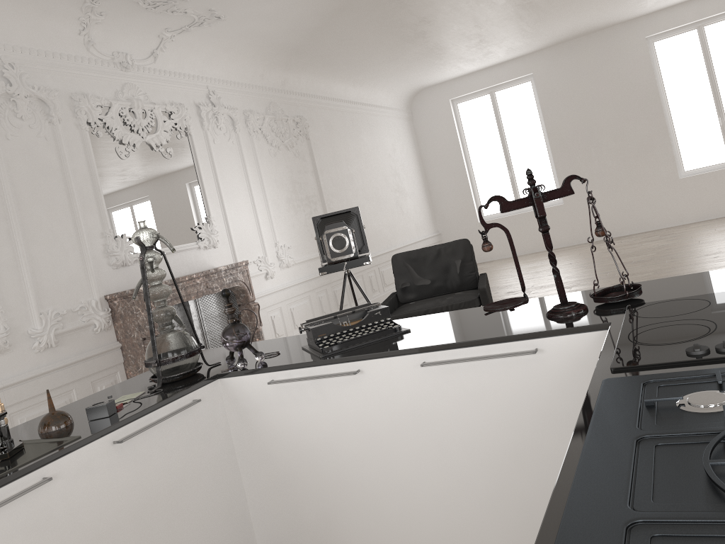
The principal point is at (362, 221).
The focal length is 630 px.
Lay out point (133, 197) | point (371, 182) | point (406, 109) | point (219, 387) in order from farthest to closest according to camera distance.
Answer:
point (406, 109)
point (371, 182)
point (133, 197)
point (219, 387)

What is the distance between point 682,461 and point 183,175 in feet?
21.1

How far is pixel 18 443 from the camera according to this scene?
1.94 metres

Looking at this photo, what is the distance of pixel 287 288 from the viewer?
7999 millimetres

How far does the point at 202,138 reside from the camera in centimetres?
720

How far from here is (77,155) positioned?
563 cm

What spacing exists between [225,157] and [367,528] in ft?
19.2

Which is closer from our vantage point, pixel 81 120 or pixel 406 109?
pixel 81 120

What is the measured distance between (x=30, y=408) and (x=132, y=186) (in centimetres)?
225

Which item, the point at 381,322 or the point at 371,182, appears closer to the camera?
the point at 381,322

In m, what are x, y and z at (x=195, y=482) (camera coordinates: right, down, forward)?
(-0.59, 0.92, 2.21)

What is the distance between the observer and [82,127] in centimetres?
570

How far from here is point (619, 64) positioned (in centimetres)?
1151

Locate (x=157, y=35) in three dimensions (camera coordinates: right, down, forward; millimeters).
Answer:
(-2150, -1952, 6566)

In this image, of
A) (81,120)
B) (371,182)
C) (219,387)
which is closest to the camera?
(219,387)

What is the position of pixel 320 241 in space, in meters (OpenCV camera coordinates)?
(-0.44, 0.20, 6.53)

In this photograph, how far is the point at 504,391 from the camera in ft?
6.31

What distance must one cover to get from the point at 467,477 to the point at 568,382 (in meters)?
0.47

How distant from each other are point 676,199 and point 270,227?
763 centimetres

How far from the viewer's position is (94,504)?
185 cm

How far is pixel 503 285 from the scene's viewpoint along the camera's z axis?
911cm

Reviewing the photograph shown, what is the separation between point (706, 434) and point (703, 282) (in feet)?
3.93

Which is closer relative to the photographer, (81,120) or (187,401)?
(187,401)
